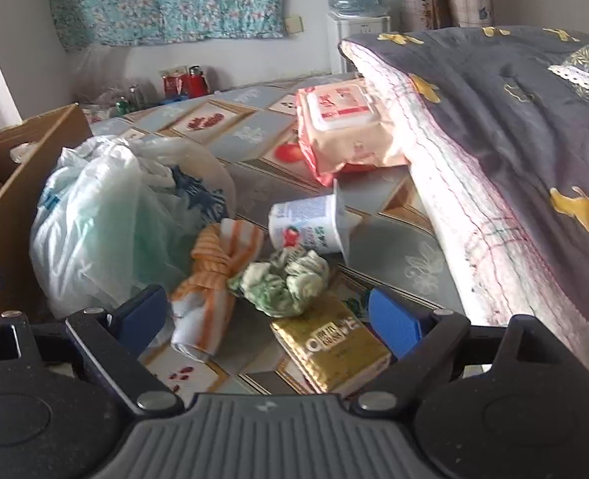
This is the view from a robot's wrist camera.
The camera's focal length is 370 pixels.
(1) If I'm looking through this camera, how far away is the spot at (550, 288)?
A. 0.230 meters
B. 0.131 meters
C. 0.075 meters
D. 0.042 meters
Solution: A
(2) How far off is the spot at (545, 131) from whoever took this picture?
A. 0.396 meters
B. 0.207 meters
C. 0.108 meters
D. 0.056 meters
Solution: A
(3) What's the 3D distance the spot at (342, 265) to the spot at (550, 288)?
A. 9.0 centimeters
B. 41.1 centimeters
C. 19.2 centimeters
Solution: C
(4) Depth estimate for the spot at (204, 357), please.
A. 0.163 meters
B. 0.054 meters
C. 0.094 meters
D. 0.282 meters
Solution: D
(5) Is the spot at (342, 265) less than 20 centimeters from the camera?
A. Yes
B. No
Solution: B
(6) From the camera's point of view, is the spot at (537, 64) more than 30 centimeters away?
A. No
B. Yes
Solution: B
